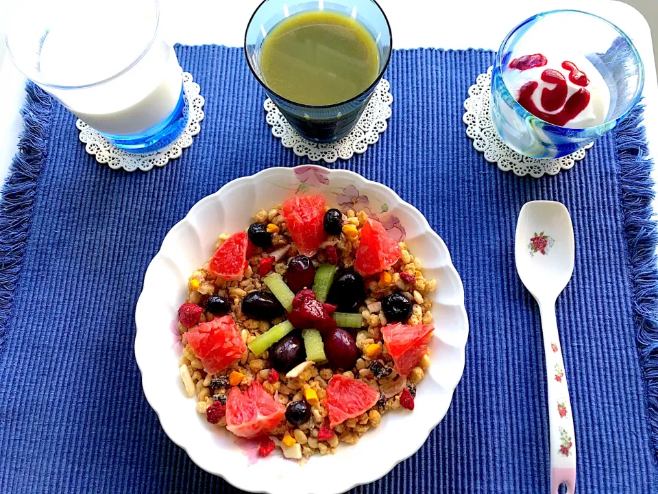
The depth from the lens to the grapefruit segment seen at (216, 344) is 17.5 in.
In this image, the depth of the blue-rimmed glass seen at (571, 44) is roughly 19.6 in.
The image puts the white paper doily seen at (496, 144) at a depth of 20.4 in.
